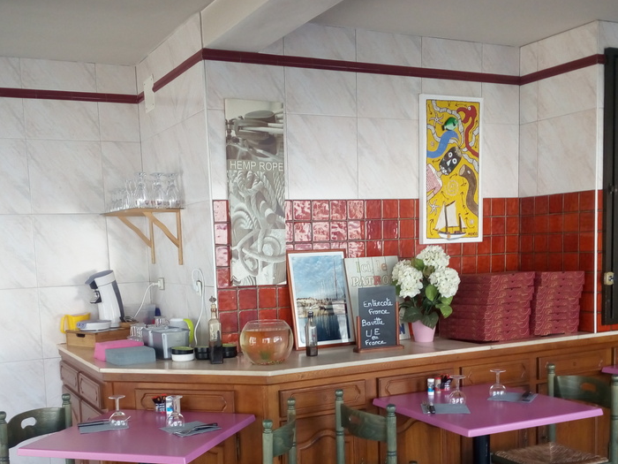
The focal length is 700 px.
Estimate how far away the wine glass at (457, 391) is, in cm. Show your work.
Endpoints: (456, 375), (456, 404)
Real size ≈ 13.1 cm
Apparent size = 404 - 375 = 29 px
Distance from the camera = focal length × real size / apparent size = 700 × 13.1 / 29 = 316.2 cm
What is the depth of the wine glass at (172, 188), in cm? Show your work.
Endpoints: (172, 172), (174, 208)
Real size ≈ 20.0 cm
Apparent size = √((174 - 172)² + (208 - 172)²) = 36 px
Distance from the camera = focal length × real size / apparent size = 700 × 20.0 / 36 = 388.9 cm
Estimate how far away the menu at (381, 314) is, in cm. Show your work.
Endpoints: (378, 285), (378, 349)
Real size ≈ 31.3 cm
Apparent size = 349 - 285 = 64 px
Distance from the camera = focal length × real size / apparent size = 700 × 31.3 / 64 = 342.3 cm
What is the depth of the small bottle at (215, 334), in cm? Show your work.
Endpoints: (212, 296), (217, 363)
Real size ≈ 33.0 cm
Apparent size = √((217 - 212)² + (363 - 296)²) = 67 px
Distance from the camera = focal length × real size / apparent size = 700 × 33.0 / 67 = 344.8 cm
